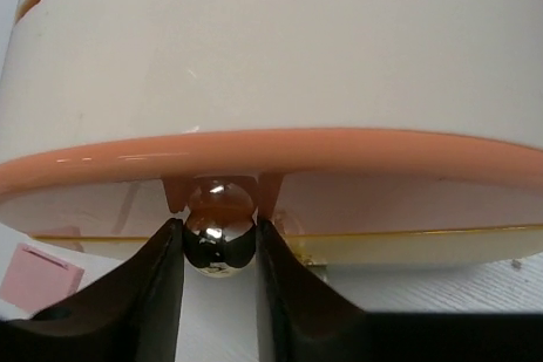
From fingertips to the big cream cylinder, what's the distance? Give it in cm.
7.1

